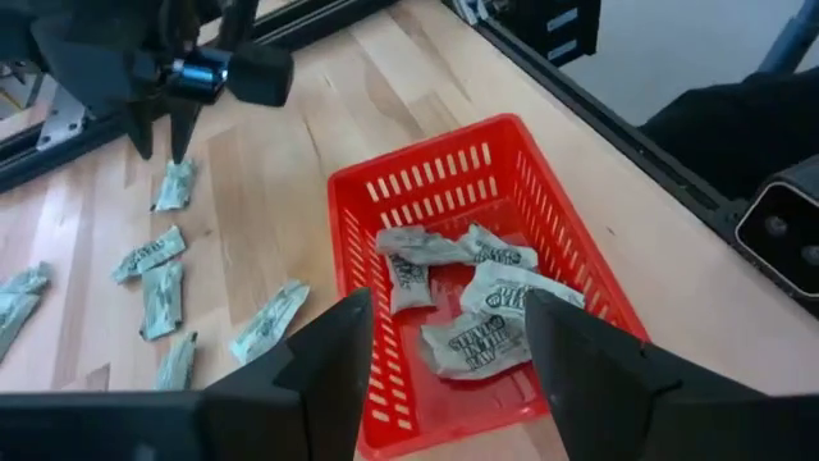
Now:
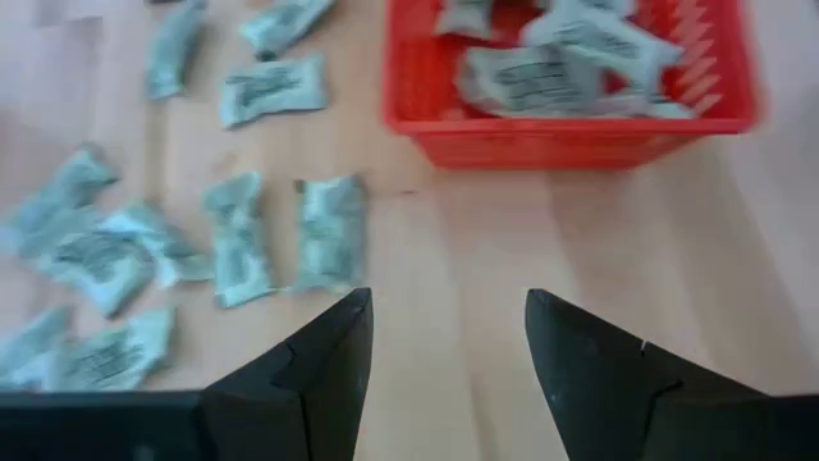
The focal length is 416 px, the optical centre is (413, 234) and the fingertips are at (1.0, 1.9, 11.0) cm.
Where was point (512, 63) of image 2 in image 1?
[458, 331]
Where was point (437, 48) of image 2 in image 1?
[396, 327]
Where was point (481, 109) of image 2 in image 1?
[445, 376]
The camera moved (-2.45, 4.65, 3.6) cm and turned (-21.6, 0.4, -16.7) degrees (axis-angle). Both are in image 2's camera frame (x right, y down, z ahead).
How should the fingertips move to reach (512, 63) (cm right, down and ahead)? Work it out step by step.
In image 1: (458, 331)
Lens distortion: small
With the camera's turn undone = (458, 331) rotated by (21.6, -0.4, 16.7) degrees = (448, 182)
Shift in y = 182 - 63 = 119 px
Pixels from centre = 182 - 234 = -52 px
Depth = (focal length * move down - pixels from centre * move ahead) / shift = (416 * 4.65 - (-52) * 3.6) / 119 = (1934.4 - (-187.2)) / 119 = 2121.6 / 119 = 17.8 cm
Right of the camera = (x - centre x) * depth / focal length = (512 - 413) * 17.8 / 416 = 4.2 cm
Down from the camera = (y - centre y) * depth / focal length = (63 - 234) * 17.8 / 416 = -7.3 cm
From the fingertips = (right, down, depth) - fingertips = (4.2, -7.3, 17.8) - (1.0, 1.9, 11.0) = (3.2, -9.2, 6.8) cm
Between the fingers? no
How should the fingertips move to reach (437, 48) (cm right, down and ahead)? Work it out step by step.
In image 1: (396, 327)
Lens distortion: small
With the camera's turn undone = (396, 327) rotated by (21.6, -0.4, 16.7) degrees = (390, 161)
Shift in y = 161 - 48 = 113 px
Pixels from centre = 161 - 234 = -73 px
Depth = (focal length * move down - pixels from centre * move ahead) / shift = (416 * 4.65 - (-73) * 3.6) / 113 = (1934.4 - (-262.8)) / 113 = 2197.2 / 113 = 19.4 cm
Right of the camera = (x - centre x) * depth / focal length = (437 - 413) * 19.4 / 416 = 1.1 cm
Down from the camera = (y - centre y) * depth / focal length = (48 - 234) * 19.4 / 416 = -8.7 cm
From the fingertips = (right, down, depth) - fingertips = (1.1, -8.7, 19.4) - (1.0, 1.9, 11.0) = (0.1, -10.6, 8.4) cm
Between the fingers? no
